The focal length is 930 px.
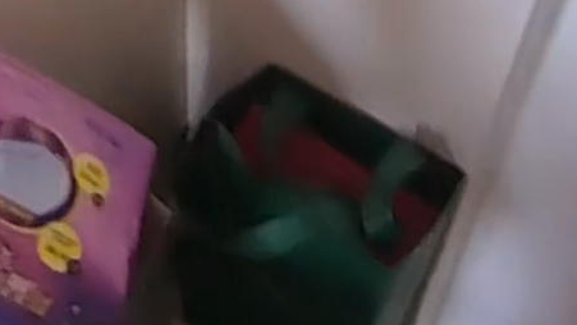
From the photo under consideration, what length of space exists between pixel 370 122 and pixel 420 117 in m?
0.038

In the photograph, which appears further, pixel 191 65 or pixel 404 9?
pixel 191 65

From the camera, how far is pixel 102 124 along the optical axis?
0.531 metres

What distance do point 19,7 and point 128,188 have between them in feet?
0.399

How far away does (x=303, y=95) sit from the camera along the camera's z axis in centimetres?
65.5

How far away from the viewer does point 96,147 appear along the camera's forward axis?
0.519 m

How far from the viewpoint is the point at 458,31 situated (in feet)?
1.837

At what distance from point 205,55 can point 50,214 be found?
0.933ft

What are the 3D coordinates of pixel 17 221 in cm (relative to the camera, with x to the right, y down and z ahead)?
(-13.5, 3.0, 46.3)

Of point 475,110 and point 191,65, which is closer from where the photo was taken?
point 475,110

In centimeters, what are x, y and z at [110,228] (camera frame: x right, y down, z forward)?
(-9.7, 3.6, 50.5)

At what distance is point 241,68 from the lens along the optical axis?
71.3 cm

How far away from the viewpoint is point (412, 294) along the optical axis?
730 millimetres

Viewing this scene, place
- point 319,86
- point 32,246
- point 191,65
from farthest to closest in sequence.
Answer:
point 191,65, point 319,86, point 32,246

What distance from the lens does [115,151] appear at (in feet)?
1.736

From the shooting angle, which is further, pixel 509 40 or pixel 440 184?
pixel 440 184

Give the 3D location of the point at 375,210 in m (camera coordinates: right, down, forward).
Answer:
(0.055, 0.030, 0.597)

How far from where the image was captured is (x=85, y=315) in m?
0.483

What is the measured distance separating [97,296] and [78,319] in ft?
0.056

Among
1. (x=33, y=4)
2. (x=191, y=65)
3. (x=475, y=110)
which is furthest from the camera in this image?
(x=191, y=65)

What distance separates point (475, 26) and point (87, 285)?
0.873ft

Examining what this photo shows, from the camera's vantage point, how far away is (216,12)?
0.694 metres

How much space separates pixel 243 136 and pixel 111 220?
0.165 metres
